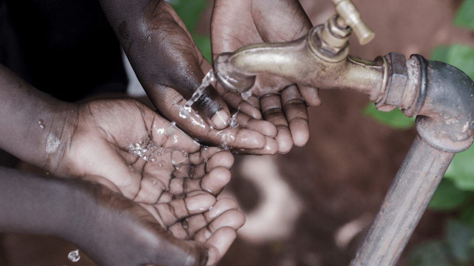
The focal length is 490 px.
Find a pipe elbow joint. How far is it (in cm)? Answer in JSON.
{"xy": [445, 106], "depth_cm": 24.5}
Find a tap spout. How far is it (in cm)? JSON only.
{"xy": [302, 65], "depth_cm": 25.1}
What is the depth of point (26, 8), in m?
0.357
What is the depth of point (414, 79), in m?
0.246
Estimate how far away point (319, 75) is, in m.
0.253
